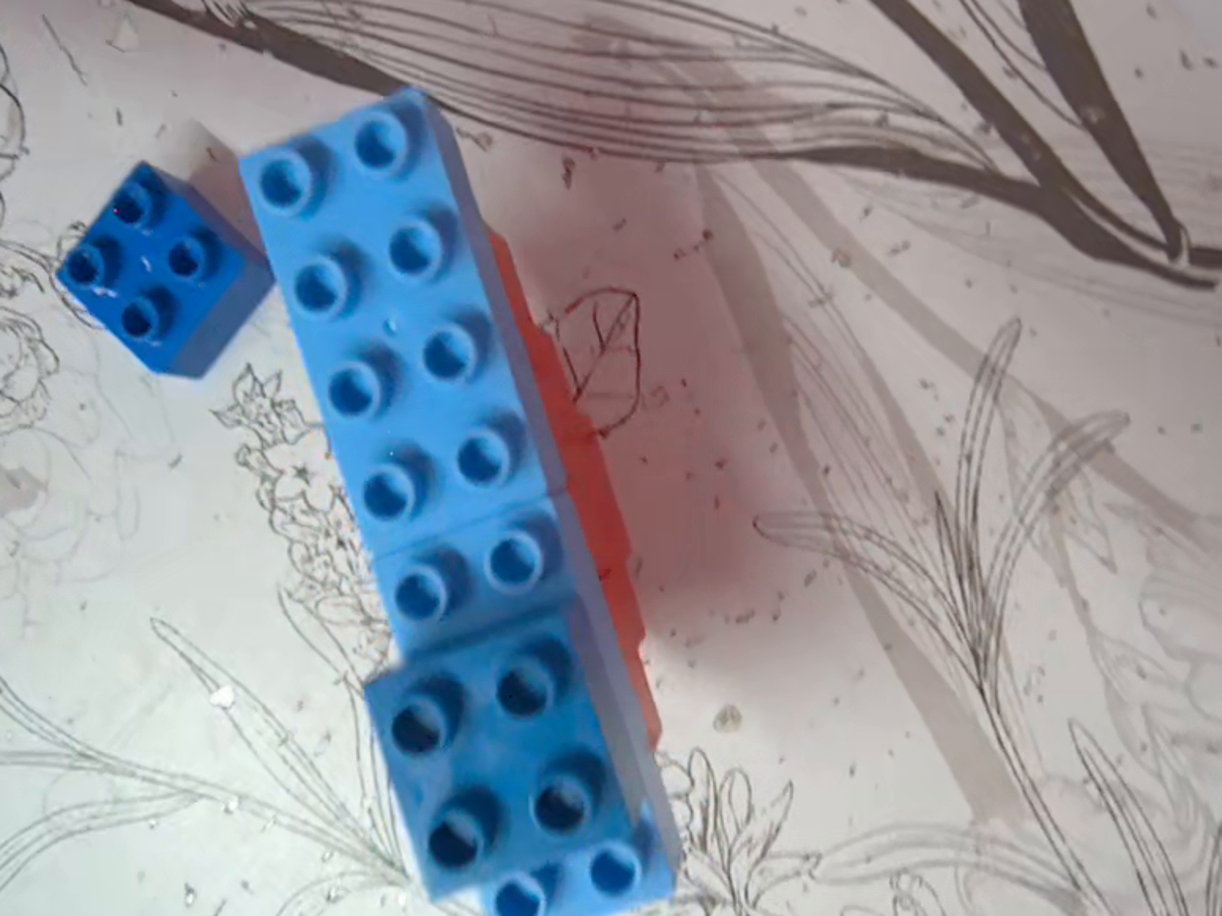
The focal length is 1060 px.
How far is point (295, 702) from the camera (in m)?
0.254
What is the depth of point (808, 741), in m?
0.245
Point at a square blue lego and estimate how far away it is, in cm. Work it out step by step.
Position in the image: (161, 271)
Edge pixels: (116, 338), (215, 212)
Apparent size = √((215 − 116)² + (338 − 212)²) = 160 px
Physical size ≈ 3.4 cm
Depth = focal length × physical size / apparent size = 1060 × 3.4 / 160 = 22.5 cm
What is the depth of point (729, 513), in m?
0.244
